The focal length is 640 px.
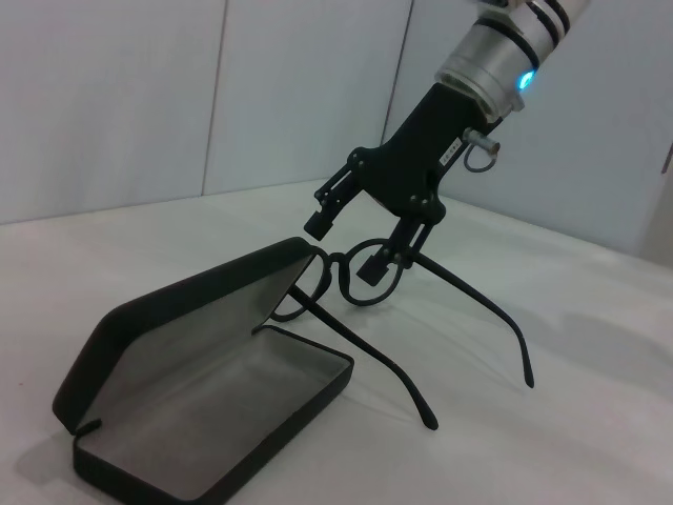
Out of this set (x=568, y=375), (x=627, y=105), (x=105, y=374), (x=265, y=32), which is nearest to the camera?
(x=105, y=374)

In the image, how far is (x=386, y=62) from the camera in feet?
3.031

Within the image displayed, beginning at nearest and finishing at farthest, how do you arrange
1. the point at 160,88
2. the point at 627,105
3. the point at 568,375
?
the point at 568,375, the point at 160,88, the point at 627,105

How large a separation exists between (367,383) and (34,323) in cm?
20.5

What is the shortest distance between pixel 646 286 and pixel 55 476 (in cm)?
64.7

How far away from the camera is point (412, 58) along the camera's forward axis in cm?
94.5

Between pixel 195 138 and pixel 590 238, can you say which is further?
pixel 590 238

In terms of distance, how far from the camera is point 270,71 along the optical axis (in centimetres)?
71.3

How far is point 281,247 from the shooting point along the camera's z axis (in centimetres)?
35.0

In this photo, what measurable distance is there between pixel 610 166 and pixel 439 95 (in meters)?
0.528

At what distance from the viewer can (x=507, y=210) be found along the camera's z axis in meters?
0.919

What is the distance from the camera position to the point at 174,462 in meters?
0.288

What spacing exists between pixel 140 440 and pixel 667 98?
2.489 feet

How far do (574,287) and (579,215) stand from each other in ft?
0.798

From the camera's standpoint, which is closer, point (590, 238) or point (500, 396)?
point (500, 396)

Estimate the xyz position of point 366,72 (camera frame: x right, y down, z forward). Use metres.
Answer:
(0.051, -0.254, 0.888)

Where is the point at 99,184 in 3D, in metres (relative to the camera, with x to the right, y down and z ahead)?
(-0.204, -0.063, 0.570)

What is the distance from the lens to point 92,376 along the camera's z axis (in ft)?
0.850

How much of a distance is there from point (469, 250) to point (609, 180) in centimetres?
26.4

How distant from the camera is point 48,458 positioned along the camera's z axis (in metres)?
0.284

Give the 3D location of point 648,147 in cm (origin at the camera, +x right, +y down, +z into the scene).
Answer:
(40.2, -13.7, 81.5)

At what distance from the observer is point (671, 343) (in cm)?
56.9
